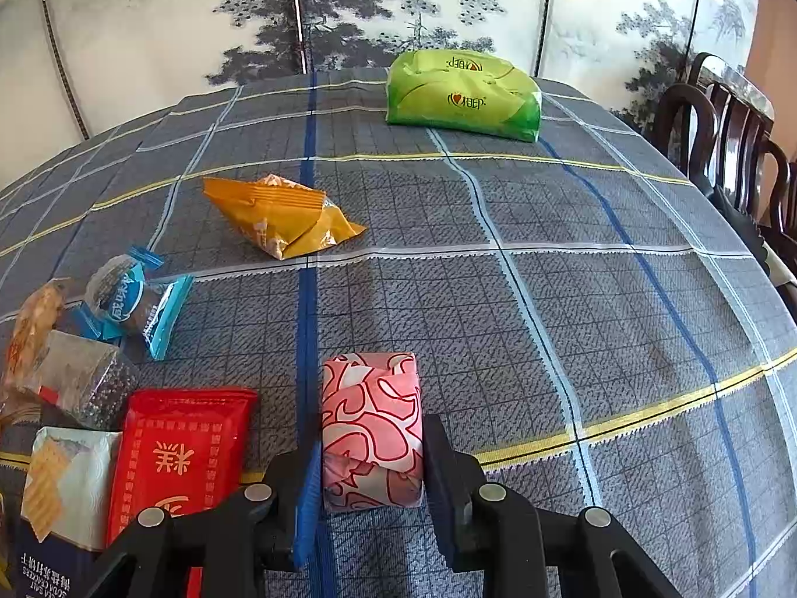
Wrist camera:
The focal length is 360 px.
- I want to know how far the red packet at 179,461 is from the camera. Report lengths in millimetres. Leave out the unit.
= 110
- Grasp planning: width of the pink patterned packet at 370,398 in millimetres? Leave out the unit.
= 30
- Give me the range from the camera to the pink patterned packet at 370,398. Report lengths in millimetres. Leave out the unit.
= 110
